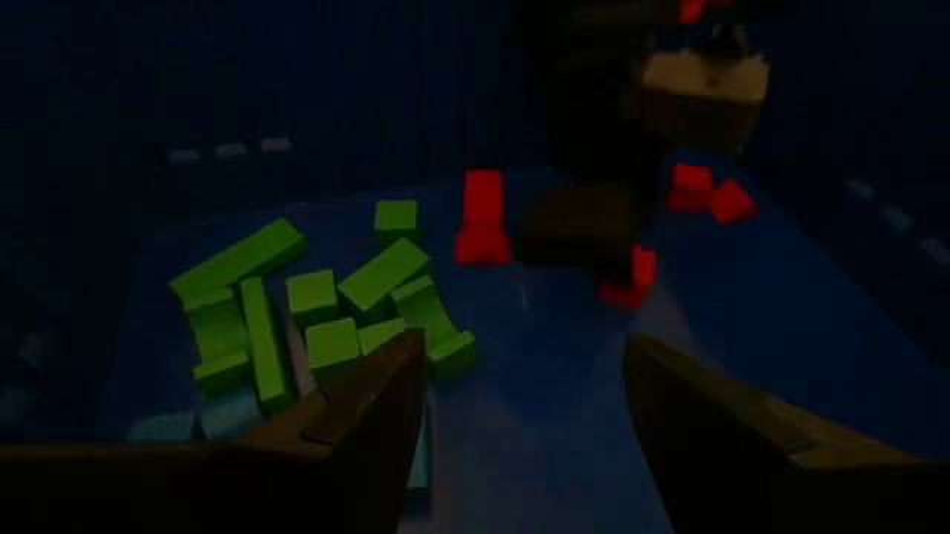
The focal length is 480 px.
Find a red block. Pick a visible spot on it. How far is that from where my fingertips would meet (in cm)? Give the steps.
Where the fingertips would meet: pixel (517, 349), depth ≈ 10.9 cm
Red block: pixel (734, 208), depth ≈ 40.1 cm
Forward = object depth − fingertip depth = 40.1 − 10.9 = 29.2 cm
Right of the fingertips ≈ 21.1 cm
Down from the fingertips ≈ -6.8 cm
Distance = √(forward² + right² + down²) = √(29.2² + 21.1² + (-6.8)²) = 36.7 cm
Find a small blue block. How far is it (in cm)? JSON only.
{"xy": [229, 416], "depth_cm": 26.3}
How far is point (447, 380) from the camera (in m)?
0.31
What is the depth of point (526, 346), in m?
0.33
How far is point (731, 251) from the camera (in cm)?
38.4
